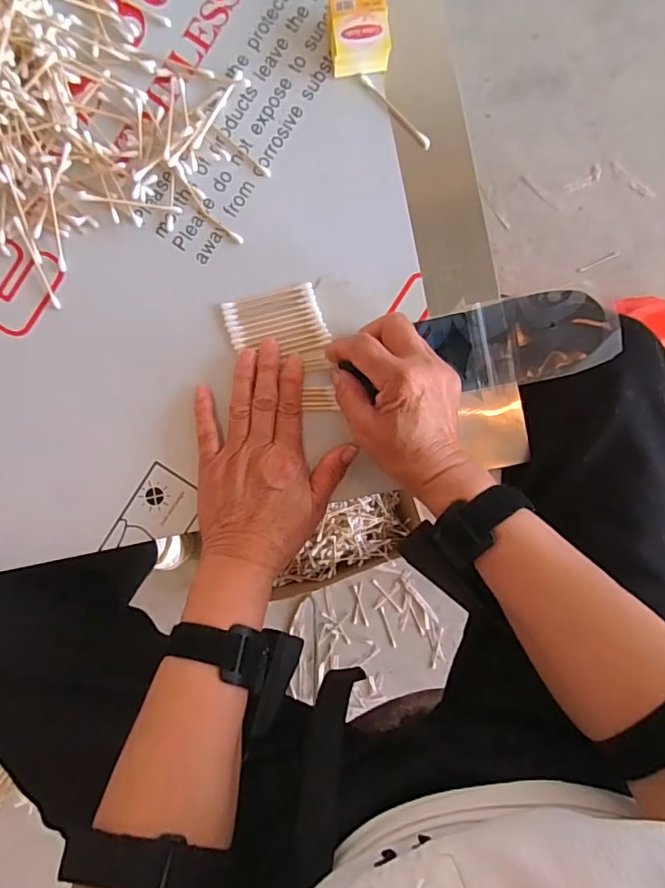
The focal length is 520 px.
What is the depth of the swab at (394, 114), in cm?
39.3
